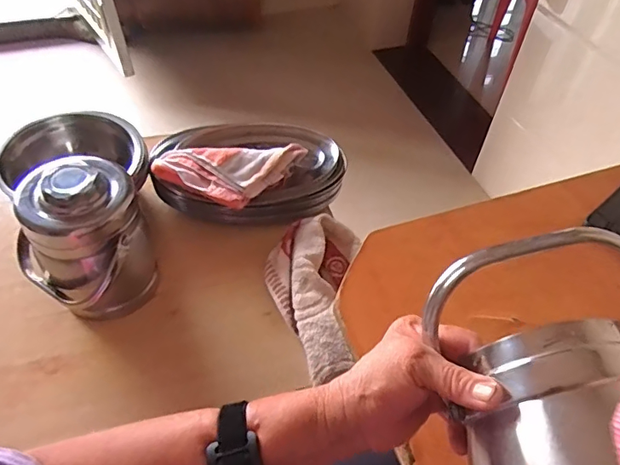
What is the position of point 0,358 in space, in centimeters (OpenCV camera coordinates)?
(-40.5, 16.6, 66.7)

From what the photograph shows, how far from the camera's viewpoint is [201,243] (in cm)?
80.8

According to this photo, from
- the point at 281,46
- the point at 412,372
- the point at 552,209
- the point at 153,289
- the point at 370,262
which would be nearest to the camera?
the point at 412,372

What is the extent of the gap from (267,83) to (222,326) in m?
1.390

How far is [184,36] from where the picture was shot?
6.302 feet

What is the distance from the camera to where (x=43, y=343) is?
0.679m

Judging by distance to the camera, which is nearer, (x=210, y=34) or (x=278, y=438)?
(x=278, y=438)

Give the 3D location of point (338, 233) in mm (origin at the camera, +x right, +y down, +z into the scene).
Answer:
(47, 2, 794)

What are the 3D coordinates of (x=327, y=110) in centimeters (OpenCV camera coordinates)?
(6.9, -47.1, 187.7)

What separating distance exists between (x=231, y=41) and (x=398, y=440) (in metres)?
1.900

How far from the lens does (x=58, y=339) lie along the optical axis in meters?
0.683

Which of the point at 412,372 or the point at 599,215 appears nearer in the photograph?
the point at 412,372

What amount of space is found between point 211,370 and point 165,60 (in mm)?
1518

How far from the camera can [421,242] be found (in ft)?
1.785

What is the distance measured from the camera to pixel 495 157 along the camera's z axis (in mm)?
1436

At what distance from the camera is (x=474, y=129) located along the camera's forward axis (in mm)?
2016

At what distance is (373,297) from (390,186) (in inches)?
54.52

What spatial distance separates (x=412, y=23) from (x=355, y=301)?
66.86 inches

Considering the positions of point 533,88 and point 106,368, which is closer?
point 106,368

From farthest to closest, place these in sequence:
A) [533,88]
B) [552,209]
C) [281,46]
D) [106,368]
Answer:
1. [281,46]
2. [533,88]
3. [106,368]
4. [552,209]

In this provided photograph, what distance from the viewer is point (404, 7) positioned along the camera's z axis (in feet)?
6.051

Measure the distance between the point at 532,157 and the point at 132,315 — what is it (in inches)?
43.38

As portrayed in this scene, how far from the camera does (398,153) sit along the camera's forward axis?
5.999 ft
